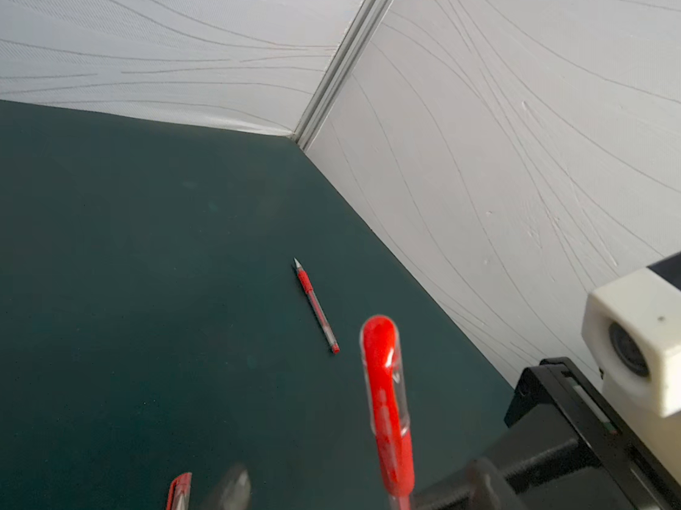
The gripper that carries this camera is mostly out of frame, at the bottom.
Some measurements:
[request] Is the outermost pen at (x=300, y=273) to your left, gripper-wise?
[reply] yep
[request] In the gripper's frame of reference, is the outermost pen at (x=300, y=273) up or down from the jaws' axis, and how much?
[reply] down: 16.3 cm
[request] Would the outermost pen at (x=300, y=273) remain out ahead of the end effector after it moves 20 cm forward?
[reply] yep
